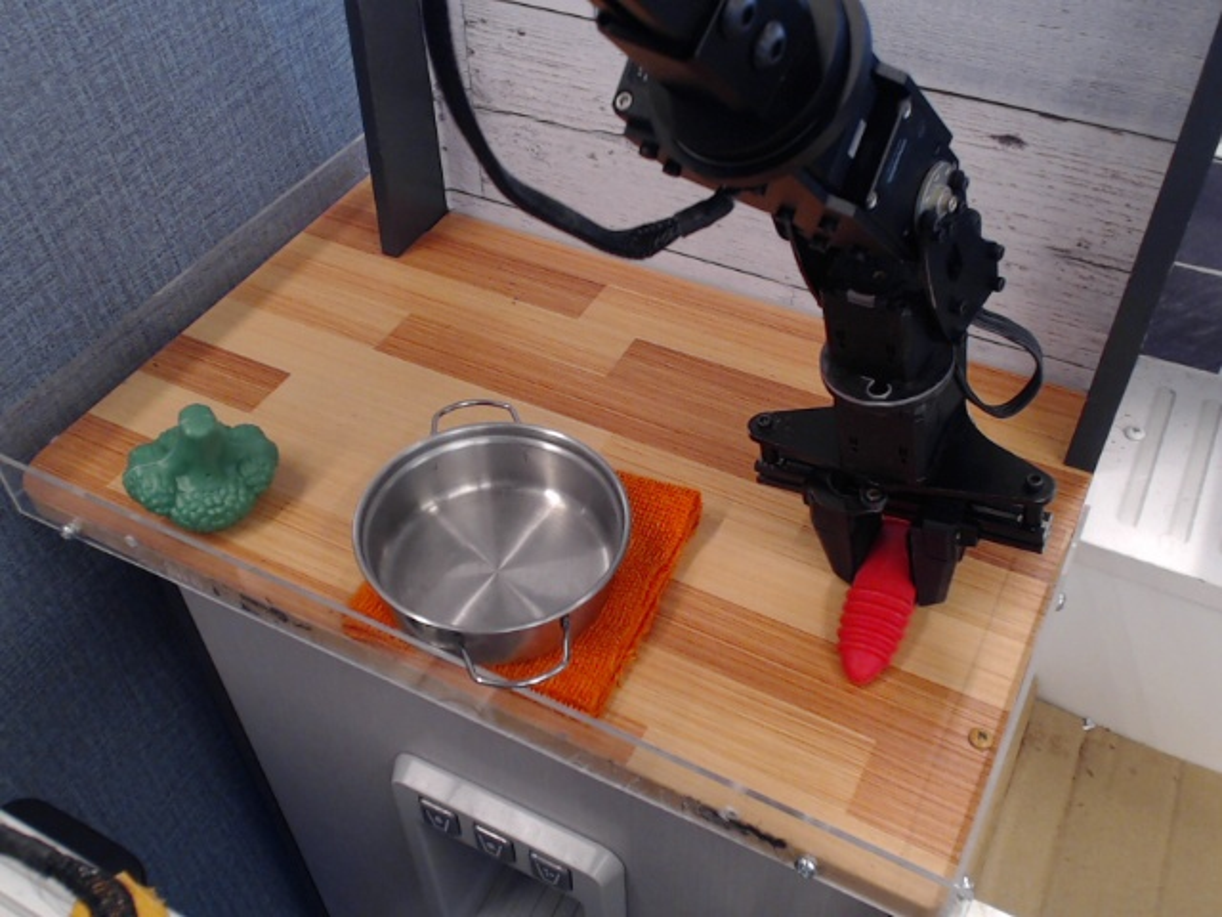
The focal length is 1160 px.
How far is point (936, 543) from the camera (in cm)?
39.0
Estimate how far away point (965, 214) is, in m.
0.312
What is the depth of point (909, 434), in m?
0.362
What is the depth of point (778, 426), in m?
0.409
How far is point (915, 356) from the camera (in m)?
0.337
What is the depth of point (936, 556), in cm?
39.6
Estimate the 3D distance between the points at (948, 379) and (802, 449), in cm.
6.5
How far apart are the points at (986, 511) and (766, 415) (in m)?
0.082
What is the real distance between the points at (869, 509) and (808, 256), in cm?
11.2
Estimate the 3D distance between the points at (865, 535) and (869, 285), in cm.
13.4
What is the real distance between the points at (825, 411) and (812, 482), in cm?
2.5
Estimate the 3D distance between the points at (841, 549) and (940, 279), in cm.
13.7
